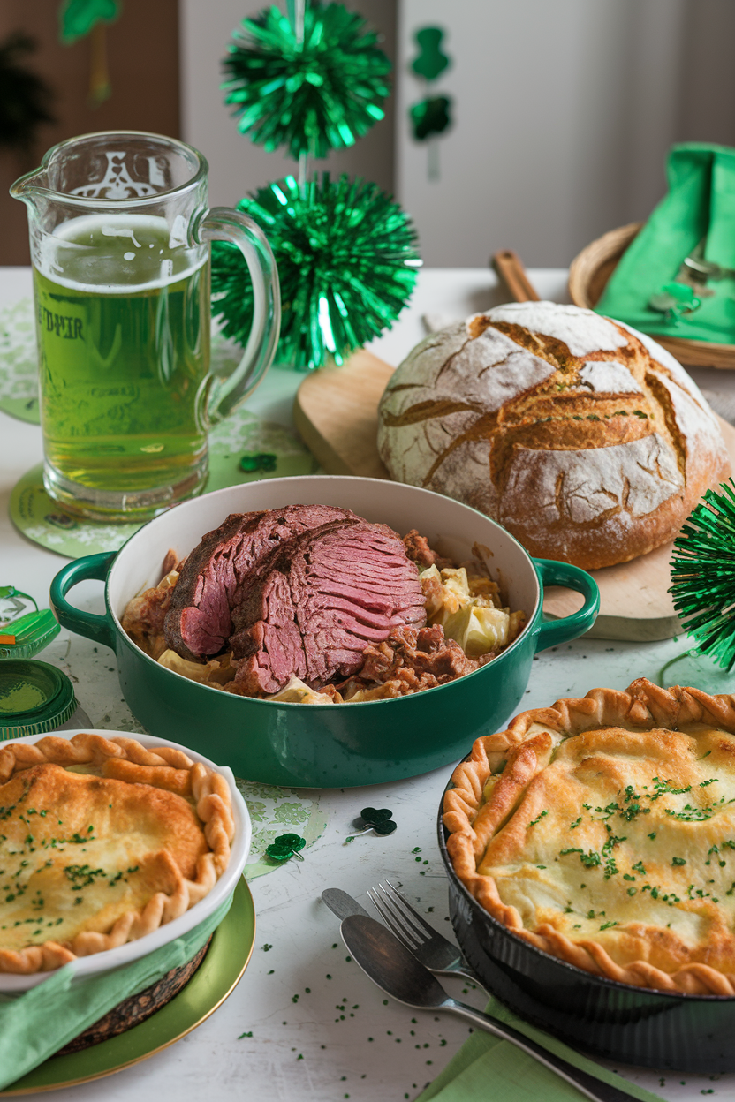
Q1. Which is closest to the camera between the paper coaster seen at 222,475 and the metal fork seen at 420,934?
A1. The metal fork.

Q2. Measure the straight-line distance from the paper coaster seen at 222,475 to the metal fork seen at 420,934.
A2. Around 36.1 centimeters.

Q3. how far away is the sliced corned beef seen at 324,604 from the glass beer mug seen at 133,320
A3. Around 18.8 centimeters.

